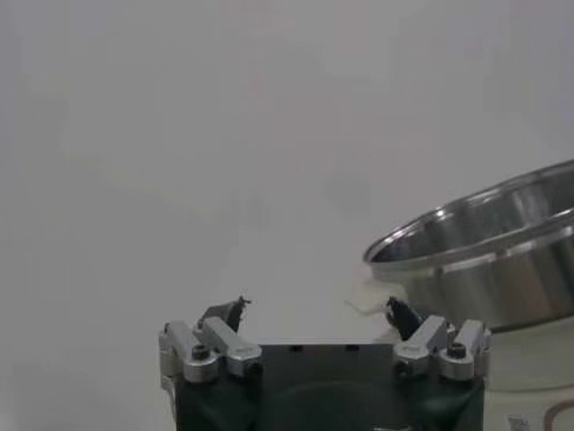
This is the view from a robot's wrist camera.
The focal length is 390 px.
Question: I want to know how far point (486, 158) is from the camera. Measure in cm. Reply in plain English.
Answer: The distance from the camera to point (486, 158) comes out to 73 centimeters.

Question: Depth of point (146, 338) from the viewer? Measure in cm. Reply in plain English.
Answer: The image puts point (146, 338) at a depth of 62 centimeters.

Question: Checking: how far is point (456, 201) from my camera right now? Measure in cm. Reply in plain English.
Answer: Looking through the camera, point (456, 201) is about 53 centimeters away.

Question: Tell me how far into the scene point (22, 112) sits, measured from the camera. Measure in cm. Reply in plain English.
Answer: Point (22, 112) has a depth from the camera of 58 centimeters.

